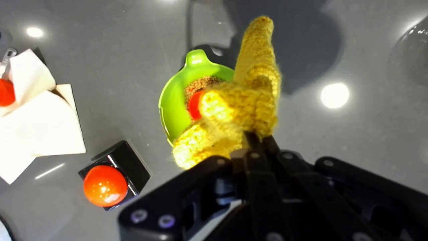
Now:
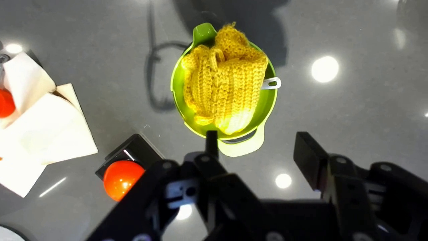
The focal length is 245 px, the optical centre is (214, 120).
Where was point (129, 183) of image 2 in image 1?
[107, 188]
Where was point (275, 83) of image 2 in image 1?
hidden
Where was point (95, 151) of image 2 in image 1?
[83, 151]
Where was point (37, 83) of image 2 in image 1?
[39, 79]
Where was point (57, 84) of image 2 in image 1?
[57, 83]
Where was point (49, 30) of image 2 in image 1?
[57, 33]
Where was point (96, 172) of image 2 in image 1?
[79, 172]
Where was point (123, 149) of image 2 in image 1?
[108, 154]
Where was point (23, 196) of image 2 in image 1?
[10, 183]
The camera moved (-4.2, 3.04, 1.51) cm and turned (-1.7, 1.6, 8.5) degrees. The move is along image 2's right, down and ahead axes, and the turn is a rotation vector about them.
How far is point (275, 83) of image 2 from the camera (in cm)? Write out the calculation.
In image 1: hidden, so can't triangulate
Estimated depth ≈ 42.0 cm
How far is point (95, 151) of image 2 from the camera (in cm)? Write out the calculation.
In image 1: (83, 151)
Lens distortion: small
Corrected for the turn = (83, 151) rotated by (1.7, -1.6, -8.5) degrees = (80, 164)
Disparity in x = 80 − 95 = -15 px
Pixels from centre = 80 − 214 = -134 px
Depth = (focal length × move right − pixels from centre × move ahead) ÷ disparity = (245 × (-4.2) − (-134) × 1.51) ÷ (-15) = (-1029 − (-202.34)) ÷ (-15) = -826.66 ÷ (-15) = 55.1 cm
